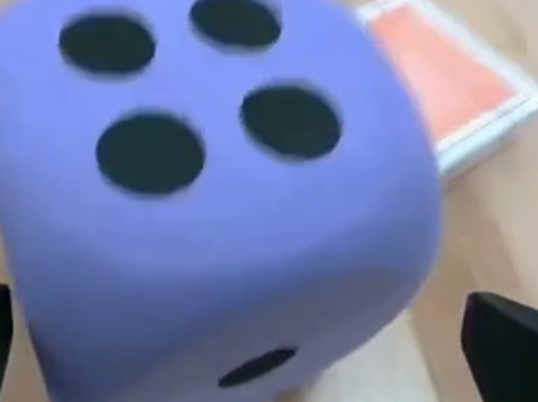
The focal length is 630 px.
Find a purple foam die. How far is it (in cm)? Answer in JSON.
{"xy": [201, 188], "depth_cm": 8.7}
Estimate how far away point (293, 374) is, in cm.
13.1
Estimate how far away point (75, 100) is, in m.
0.09
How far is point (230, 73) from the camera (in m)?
0.10
